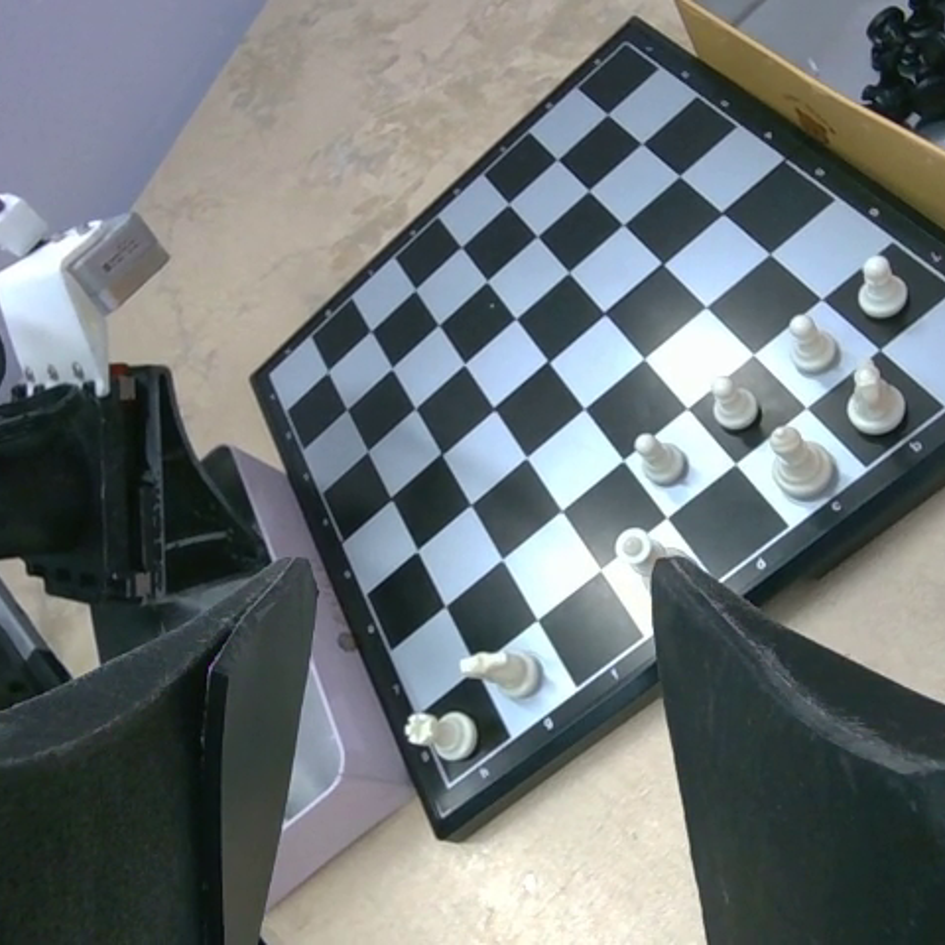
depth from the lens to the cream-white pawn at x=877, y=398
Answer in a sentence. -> Measured from the camera, the cream-white pawn at x=877, y=398 is 27.1 cm away.
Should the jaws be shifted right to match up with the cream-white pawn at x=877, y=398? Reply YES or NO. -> YES
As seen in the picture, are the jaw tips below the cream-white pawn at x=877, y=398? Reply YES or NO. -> YES.
